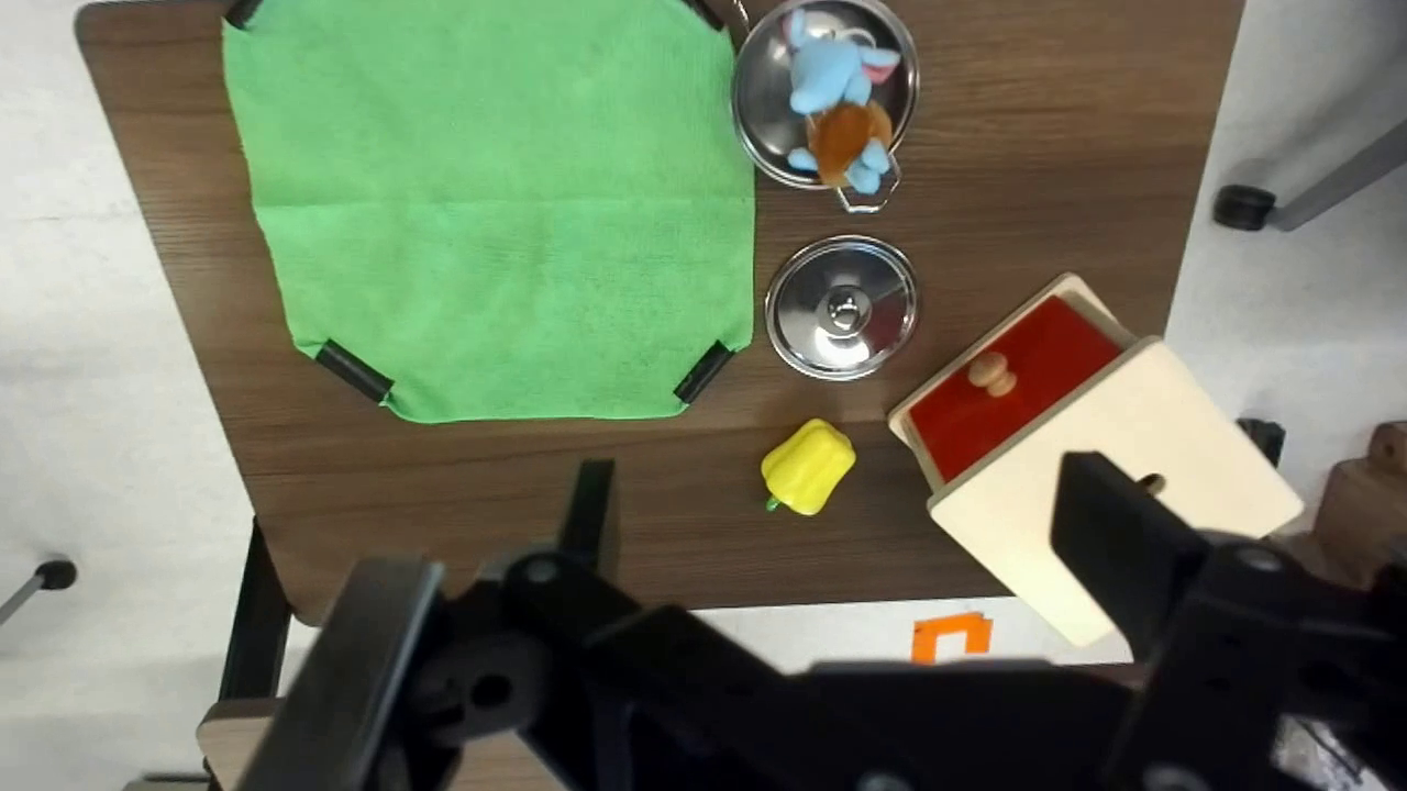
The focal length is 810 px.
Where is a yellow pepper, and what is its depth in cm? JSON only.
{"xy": [808, 467], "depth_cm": 52.3}
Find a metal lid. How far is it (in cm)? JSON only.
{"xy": [842, 308], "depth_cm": 50.8}
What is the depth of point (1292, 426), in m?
1.388
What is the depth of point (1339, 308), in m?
1.277
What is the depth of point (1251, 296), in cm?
126.6
